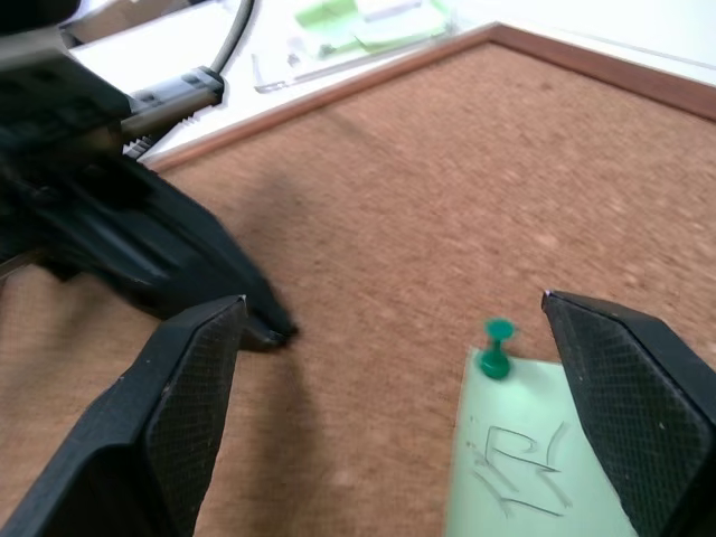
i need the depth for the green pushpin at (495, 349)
It's about 4.0 inches away.
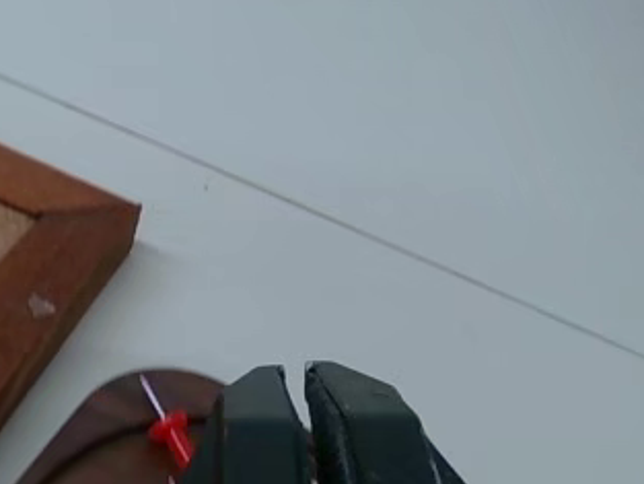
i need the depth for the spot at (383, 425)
It's about 3.0 inches away.
